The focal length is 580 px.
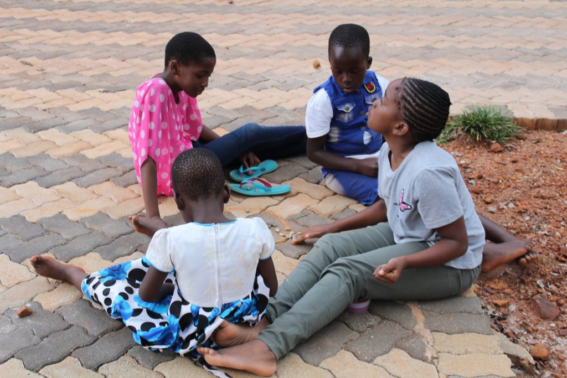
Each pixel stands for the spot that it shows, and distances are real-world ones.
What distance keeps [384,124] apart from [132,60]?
4.48 m

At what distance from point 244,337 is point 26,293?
3.59 feet

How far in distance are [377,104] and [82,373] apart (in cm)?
160

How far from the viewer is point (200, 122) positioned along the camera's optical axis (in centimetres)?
364

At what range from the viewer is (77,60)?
6.21 m

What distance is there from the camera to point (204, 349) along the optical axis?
7.02 ft

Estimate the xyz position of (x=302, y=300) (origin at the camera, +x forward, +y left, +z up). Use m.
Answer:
(2.35, -0.08, -0.45)

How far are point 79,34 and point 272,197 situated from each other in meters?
4.85

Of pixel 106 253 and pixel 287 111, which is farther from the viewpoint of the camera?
pixel 287 111

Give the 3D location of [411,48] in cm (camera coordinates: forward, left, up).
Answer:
(668, -147, 162)

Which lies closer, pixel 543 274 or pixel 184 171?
pixel 184 171

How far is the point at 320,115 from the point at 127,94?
2517mm

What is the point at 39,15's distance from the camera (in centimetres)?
824

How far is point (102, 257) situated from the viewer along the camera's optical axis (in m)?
2.93

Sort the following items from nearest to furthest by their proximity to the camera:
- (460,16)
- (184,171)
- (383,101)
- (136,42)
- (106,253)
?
1. (184,171)
2. (383,101)
3. (106,253)
4. (136,42)
5. (460,16)

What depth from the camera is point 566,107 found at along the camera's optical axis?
4770mm

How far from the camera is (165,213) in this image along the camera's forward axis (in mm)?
3369

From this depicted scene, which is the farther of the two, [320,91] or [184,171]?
[320,91]

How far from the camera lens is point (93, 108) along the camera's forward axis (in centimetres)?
491

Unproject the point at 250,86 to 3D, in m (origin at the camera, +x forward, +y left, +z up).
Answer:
(5.52, 0.32, 0.98)

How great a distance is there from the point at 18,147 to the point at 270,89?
228 centimetres

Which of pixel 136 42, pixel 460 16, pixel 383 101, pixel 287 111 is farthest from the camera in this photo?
pixel 460 16

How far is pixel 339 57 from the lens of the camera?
3.12 meters
